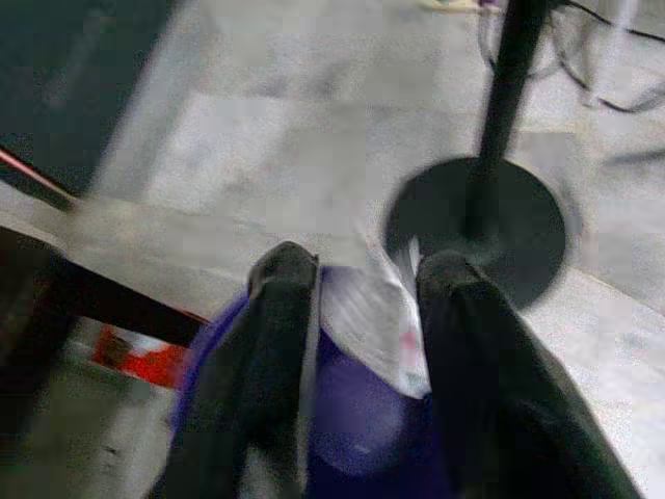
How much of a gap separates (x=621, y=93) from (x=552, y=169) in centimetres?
17.4

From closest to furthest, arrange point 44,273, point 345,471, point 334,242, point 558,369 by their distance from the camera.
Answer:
1. point 558,369
2. point 44,273
3. point 345,471
4. point 334,242

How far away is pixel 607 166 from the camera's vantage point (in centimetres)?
63.2

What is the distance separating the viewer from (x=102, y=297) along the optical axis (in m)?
0.357

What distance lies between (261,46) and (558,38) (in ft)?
1.779

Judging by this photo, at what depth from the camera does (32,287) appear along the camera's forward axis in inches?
11.13

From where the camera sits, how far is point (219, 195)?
2.443 feet

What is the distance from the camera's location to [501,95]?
1.202 ft

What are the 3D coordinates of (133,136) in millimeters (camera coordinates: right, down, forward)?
(-390, -208, 816)

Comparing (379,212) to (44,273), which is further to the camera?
(379,212)

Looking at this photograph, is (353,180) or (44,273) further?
(353,180)

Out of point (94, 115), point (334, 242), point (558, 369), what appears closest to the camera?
point (558, 369)

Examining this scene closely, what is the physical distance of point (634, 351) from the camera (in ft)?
1.770

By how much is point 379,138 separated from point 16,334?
1.926 ft

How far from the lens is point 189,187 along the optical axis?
2.497 feet

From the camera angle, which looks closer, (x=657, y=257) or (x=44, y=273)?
(x=44, y=273)

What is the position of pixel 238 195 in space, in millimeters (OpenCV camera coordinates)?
(-167, -84, 738)

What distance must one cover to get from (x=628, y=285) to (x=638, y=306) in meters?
0.030

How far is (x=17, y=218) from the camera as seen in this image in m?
0.791

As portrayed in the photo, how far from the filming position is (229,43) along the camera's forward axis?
848 millimetres

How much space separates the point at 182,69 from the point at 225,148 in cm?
22.0

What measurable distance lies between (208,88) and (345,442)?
0.678 meters

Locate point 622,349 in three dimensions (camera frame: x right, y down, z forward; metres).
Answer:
(0.378, 0.139, 0.543)
